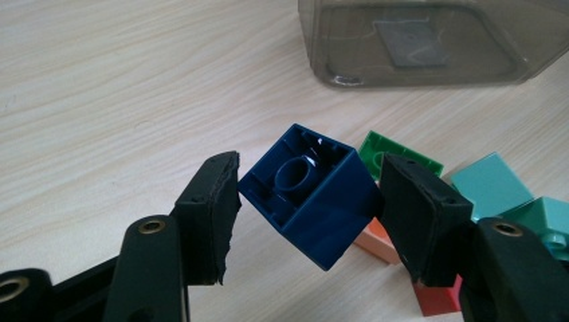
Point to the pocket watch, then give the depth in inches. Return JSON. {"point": null, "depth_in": null}
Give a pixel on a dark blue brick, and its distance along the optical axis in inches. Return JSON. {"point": [312, 195], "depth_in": 3.3}
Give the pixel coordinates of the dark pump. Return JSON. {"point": null}
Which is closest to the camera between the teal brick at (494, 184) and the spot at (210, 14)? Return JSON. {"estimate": "teal brick at (494, 184)"}
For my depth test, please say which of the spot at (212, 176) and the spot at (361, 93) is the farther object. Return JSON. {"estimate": "spot at (361, 93)"}
